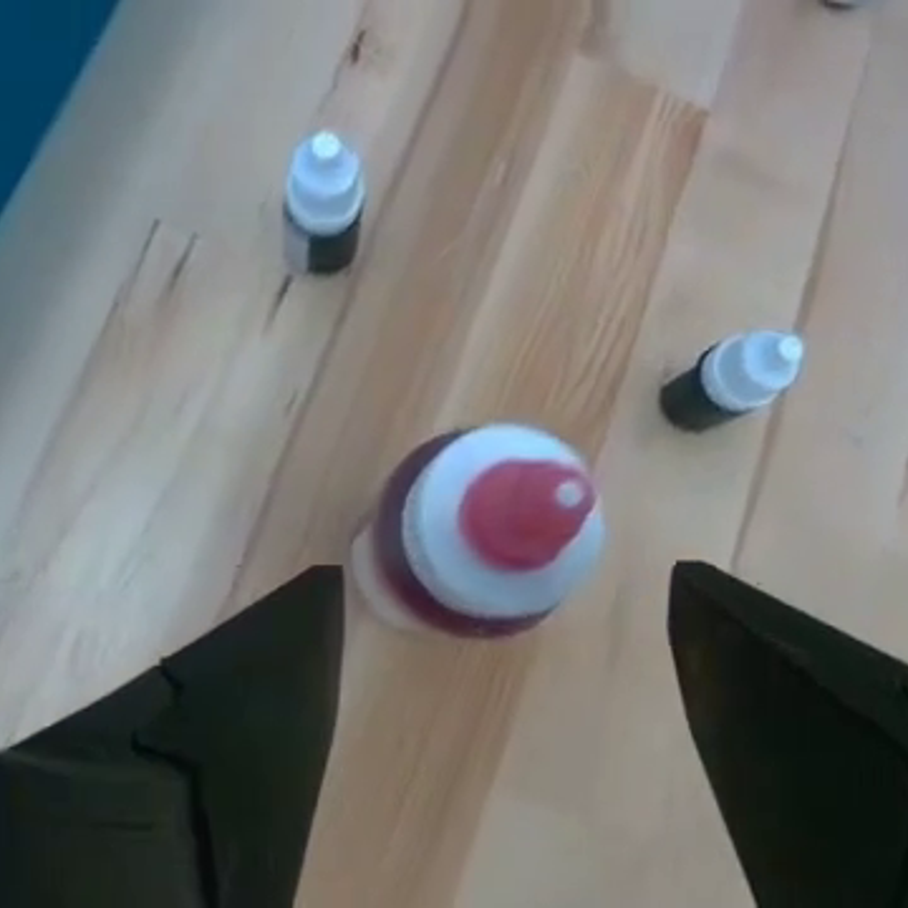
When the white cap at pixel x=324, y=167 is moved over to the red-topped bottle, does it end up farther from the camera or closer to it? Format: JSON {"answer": "closer"}
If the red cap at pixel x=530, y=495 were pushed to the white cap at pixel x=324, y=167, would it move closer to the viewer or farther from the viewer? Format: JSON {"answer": "farther"}
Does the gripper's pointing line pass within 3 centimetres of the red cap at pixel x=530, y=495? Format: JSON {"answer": true}
